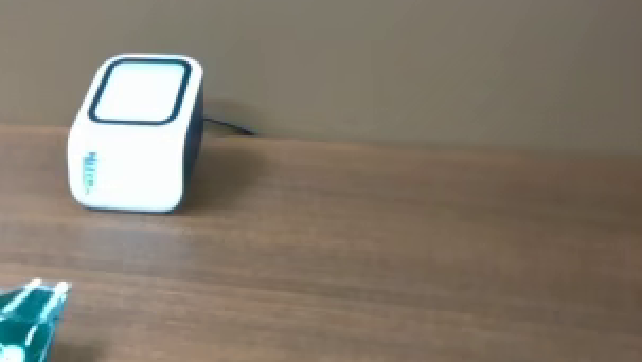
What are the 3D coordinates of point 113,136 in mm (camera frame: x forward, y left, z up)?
(498, 155, 33)

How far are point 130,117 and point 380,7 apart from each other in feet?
0.756

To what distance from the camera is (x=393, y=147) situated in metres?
0.638

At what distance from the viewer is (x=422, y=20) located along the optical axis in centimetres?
58.8

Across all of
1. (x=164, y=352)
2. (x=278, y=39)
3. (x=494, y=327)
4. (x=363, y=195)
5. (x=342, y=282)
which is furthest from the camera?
(x=278, y=39)

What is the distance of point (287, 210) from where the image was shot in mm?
528

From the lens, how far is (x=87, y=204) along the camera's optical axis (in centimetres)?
51.5

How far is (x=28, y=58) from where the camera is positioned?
0.633 metres

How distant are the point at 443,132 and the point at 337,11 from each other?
0.480 ft

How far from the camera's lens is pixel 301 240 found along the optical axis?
492 mm

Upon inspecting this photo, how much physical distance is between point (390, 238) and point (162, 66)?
0.762ft

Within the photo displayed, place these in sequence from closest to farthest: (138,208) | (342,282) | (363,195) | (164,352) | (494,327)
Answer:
(164,352), (494,327), (342,282), (138,208), (363,195)

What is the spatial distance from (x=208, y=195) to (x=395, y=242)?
15.3 cm

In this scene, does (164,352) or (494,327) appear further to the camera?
(494,327)

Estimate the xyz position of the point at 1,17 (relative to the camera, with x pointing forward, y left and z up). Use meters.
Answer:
(0.617, 0.303, 0.155)

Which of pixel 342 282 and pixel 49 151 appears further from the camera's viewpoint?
pixel 49 151

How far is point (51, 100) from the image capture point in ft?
2.138

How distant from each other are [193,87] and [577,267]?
308mm

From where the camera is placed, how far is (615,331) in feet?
1.364

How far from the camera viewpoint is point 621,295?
448 mm

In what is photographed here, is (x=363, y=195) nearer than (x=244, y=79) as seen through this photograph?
Yes

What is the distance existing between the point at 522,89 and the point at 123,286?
0.377 metres

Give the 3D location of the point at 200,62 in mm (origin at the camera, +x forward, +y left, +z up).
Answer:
(623, 113, 110)
